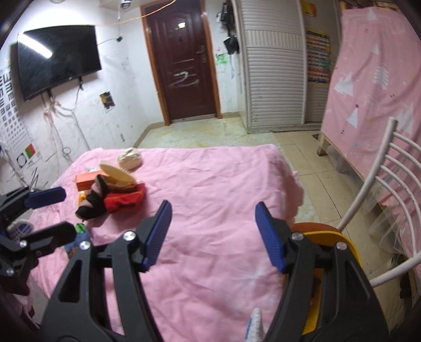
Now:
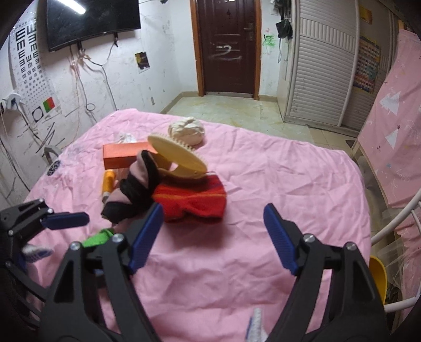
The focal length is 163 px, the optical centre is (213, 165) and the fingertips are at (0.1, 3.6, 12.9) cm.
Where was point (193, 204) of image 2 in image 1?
[122, 199]
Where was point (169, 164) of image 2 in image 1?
[116, 181]
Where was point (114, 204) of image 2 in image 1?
[82, 207]
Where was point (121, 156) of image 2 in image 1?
[87, 180]
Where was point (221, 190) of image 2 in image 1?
[141, 190]
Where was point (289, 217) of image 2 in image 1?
[192, 202]
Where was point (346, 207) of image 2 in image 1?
[245, 187]
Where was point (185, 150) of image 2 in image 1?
[119, 170]
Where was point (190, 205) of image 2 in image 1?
[121, 200]
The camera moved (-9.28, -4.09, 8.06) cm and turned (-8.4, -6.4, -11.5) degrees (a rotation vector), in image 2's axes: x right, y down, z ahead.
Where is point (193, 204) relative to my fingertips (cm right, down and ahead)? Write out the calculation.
In image 1: (122, 199)
Lens distortion: too large to triangulate
Estimated depth: about 13.8 cm
Right of the camera = (x - centre x) * depth / focal length = (193 - 213) * 13.8 / 163 = -1.7 cm
Down from the camera = (y - centre y) * depth / focal length = (204 - 165) * 13.8 / 163 = 3.3 cm
Offset = (right, down, depth) - fingertips = (-1.7, 3.3, 13.8) - (0.1, 3.6, 12.9) = (-1.8, -0.3, 0.9) cm
Between the fingers? maybe
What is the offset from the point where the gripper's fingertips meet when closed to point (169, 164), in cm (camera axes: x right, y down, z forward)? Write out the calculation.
In image 1: (116, 181)
Lens distortion: too large to triangulate
Estimated depth: about 19.2 cm
Right of the camera = (x - centre x) * depth / focal length = (169 - 213) * 19.2 / 163 = -5.2 cm
Down from the camera = (y - centre y) * depth / focal length = (164 - 165) * 19.2 / 163 = -0.1 cm
Offset = (right, down, depth) - fingertips = (-5.2, -0.1, 19.2) - (0.1, 3.6, 12.9) = (-5.3, -3.7, 6.3) cm
Between the fingers? no
